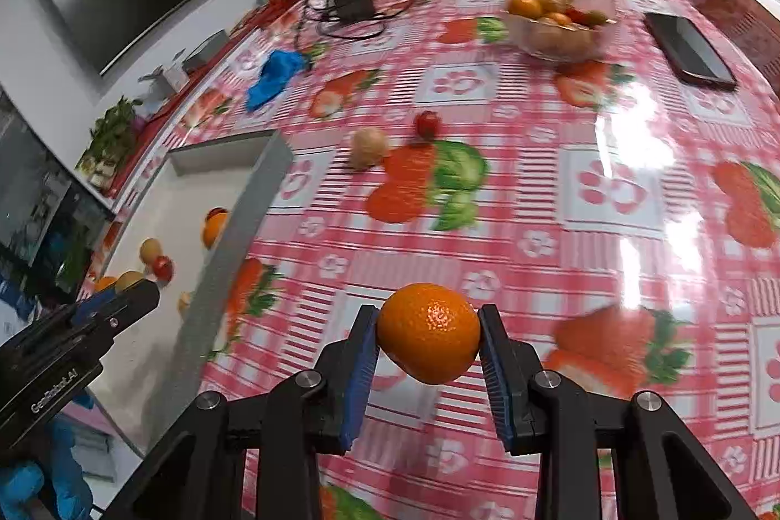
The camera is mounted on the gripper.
Input: If an outpainting tool extended the scene outward past the round orange mandarin near (429, 339), away from the dark phone, which border would grow, right or left?
Output: left
Input: By the rule that equal-sized things look smaller with distance, which of two equal-sized objects at these positions would seem smallest, the dark phone or the round orange mandarin near (429, 339)?
Output: the dark phone
Input: Which of the dark phone or the round orange mandarin near (429, 339) would a ball rolled straight from the camera at constant speed take longer to hit, if aimed at each in turn?
Output: the dark phone
Input: From the camera's view, which side of the dark phone faces away from the round orange mandarin near (429, 339), right or left, so a sideways reach there won't hit the round orange mandarin near (429, 339)?
Output: right
Input: Measuring in pixels up from the bottom edge of the photo, is the round orange mandarin near (429, 339) at a greater height than the dark phone?
Output: no
Input: If the image is revealed gradually from the bottom up, which of the dark phone or the round orange mandarin near (429, 339) appears first?
Output: the round orange mandarin
